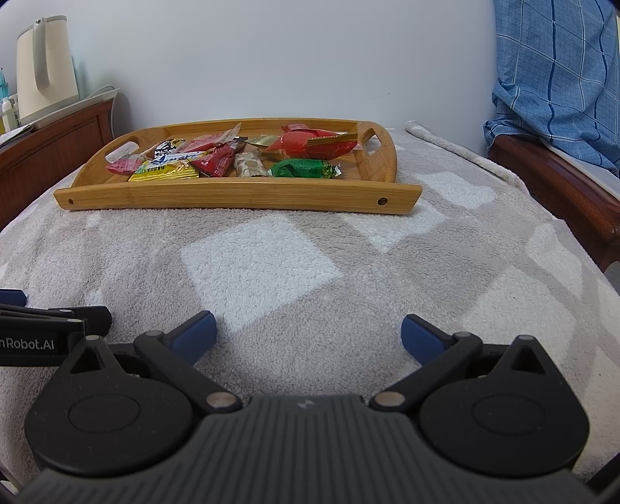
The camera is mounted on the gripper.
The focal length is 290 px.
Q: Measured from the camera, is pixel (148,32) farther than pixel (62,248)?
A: Yep
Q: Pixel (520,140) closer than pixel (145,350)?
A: Nope
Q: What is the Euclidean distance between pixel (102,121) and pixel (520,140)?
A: 97 cm
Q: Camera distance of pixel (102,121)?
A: 53 cm
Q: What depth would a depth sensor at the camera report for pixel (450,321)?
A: 15 cm
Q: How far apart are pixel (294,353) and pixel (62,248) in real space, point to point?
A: 24 cm
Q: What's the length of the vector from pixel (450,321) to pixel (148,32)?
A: 83 cm
